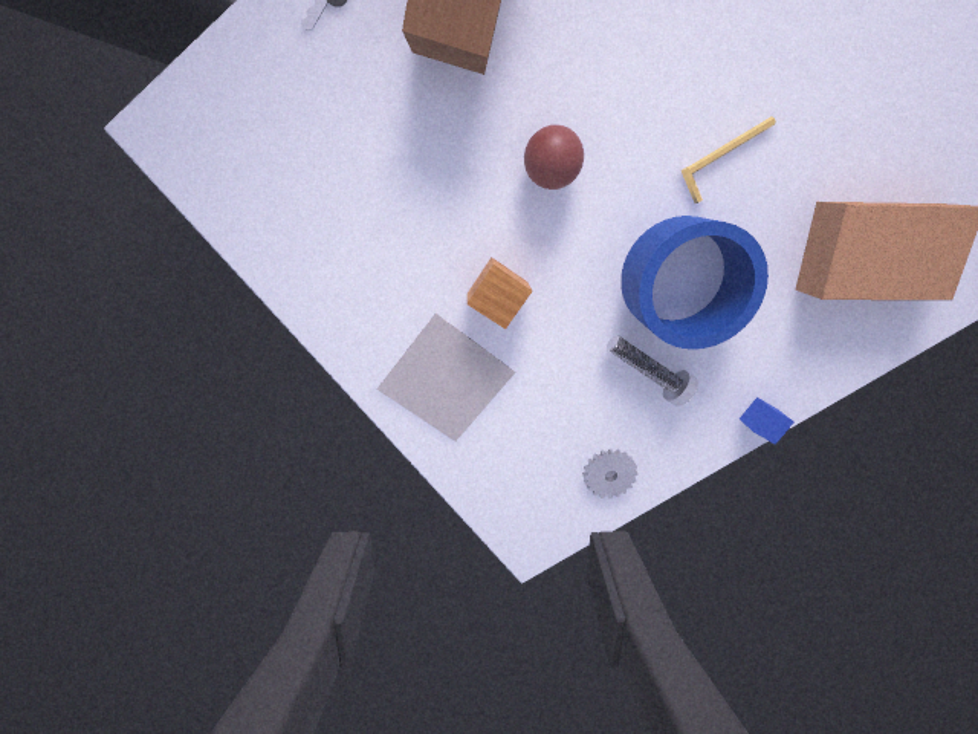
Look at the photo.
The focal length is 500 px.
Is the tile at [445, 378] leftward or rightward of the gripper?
left
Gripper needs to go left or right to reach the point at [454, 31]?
left
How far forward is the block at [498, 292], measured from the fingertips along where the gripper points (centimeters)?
26.7
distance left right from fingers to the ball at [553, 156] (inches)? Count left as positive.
-2.0
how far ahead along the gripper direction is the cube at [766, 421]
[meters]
0.281
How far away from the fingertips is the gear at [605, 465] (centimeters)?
35.9
